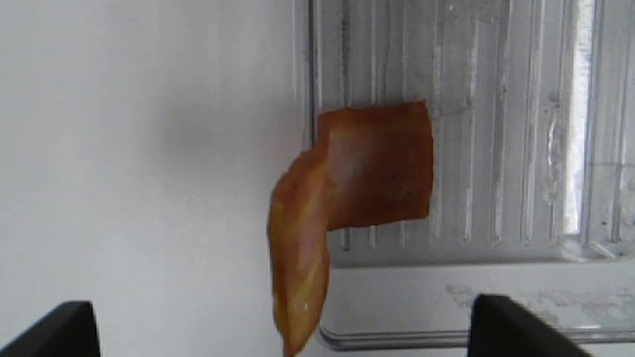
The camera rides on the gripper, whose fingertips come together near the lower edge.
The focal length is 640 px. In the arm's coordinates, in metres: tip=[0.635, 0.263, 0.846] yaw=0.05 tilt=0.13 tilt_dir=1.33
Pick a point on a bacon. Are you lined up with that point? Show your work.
Bacon: pixel (342, 197)
Spot straight below the gripper: (275, 294)
Offset right in the image ≈ 0.027 m
Offset up in the image ≈ -0.001 m
Image right, in the arm's axes = (cos(yaw), sin(yaw)) = (cos(0.05), sin(0.05)) = (0.999, 0.050)
Image up, in the arm's axes = (-sin(yaw), cos(yaw)) = (-0.050, 0.999)
Move = offset right × image right + offset up × image up = 0.027 × (0.999, 0.050) + (-0.001) × (-0.050, 0.999) = (0.027, 0.000) m
Goal = tip + move = (0.635, 0.263) + (0.027, 0.000) = (0.662, 0.263) m
Distance to move = √(0.027² + 0.000²) = 0.027 m
Lined up (within 0.02 m)? 0.027 ≥ 0.02, so no
